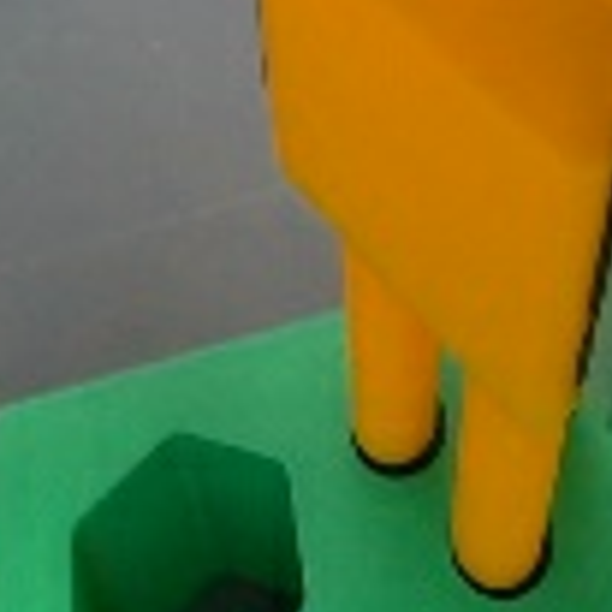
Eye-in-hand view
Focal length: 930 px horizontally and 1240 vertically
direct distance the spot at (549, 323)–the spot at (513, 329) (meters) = 0.007
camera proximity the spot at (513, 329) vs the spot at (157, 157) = spot at (513, 329)
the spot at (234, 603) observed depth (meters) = 0.245
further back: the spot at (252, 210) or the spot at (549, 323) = spot at (252, 210)
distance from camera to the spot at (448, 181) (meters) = 0.131
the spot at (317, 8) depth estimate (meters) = 0.133
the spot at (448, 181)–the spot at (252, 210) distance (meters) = 0.196
